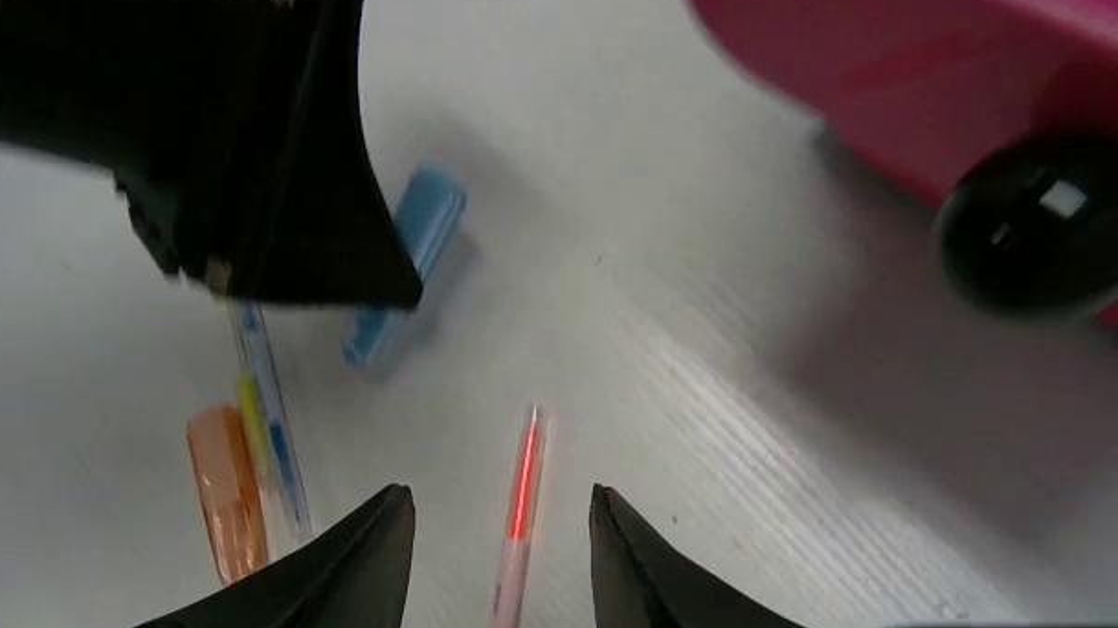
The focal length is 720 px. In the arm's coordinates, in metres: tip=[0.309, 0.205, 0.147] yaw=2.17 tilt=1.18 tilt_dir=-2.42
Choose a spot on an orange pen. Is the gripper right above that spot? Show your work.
Orange pen: pixel (524, 500)
Going straight down, the gripper lands at: (615, 559)
Error right in the picture ≈ -0.035 m
Error up in the picture ≈ 0.023 m
Picture right, in the arm's axes = (cos(yaw), sin(yaw)) = (cos(2.17), sin(2.17)) = (-0.564, 0.826)
Picture up, in the arm's axes = (-sin(yaw), cos(yaw)) = (-0.826, -0.564)
Move = error right · picture right + error up · picture up = -0.035 · (-0.564, 0.826) + 0.023 · (-0.826, -0.564) = (0.001, -0.042) m
New position = tip + move = (0.309, 0.205) + (0.001, -0.042) = (0.310, 0.163) m
Length of the move = √(0.001² + (-0.042)²) = 0.042 m
Lined up (within 0.02 m)? 0.042 ≥ 0.02, so no
